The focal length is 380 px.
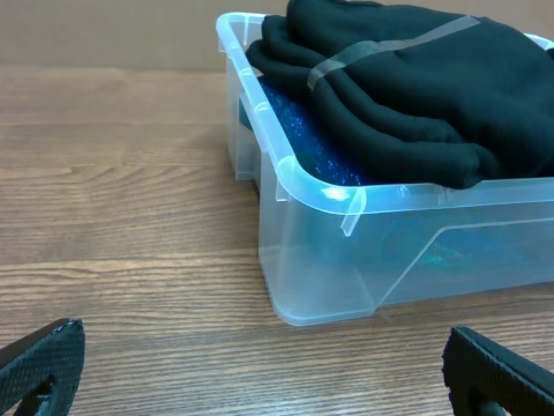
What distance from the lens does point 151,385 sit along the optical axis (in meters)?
0.22

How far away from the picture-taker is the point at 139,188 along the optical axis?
1.159ft

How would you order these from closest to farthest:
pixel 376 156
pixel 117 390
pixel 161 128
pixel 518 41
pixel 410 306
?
1. pixel 376 156
2. pixel 117 390
3. pixel 518 41
4. pixel 410 306
5. pixel 161 128

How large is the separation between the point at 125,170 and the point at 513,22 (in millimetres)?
672

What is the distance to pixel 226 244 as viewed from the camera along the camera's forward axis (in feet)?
1.04

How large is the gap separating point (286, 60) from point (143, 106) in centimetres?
27.2

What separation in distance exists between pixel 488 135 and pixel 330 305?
0.14 metres

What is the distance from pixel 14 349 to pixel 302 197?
0.401 feet

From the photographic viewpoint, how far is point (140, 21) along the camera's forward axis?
519mm

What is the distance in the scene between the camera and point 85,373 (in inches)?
8.71

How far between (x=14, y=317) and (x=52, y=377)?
8.07 inches

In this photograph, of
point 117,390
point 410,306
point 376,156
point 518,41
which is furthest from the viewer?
point 410,306

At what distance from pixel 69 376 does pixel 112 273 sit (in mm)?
204

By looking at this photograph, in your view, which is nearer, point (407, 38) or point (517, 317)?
point (407, 38)

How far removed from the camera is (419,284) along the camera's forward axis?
0.27m

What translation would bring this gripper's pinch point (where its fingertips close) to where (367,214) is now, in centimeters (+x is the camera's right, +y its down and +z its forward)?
(4.6, -3.1, 7.8)

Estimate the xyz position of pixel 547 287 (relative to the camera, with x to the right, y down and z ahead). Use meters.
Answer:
(0.237, 0.069, 0.334)

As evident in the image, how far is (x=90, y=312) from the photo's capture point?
25.1 cm

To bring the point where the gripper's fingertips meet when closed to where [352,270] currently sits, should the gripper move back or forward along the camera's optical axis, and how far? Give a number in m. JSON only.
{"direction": "forward", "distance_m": 0.126}

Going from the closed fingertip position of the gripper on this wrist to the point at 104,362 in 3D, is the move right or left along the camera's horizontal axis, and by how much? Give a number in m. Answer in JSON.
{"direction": "left", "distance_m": 0.103}

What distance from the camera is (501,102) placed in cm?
18.3

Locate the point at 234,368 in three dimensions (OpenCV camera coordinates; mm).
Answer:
(-27, 103, 239)

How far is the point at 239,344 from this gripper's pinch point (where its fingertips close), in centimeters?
16.7

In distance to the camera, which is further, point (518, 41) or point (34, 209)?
point (34, 209)

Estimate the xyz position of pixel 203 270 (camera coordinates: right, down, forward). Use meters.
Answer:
(-0.058, 0.049, 0.292)

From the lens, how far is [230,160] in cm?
40.9

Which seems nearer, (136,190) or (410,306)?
(410,306)
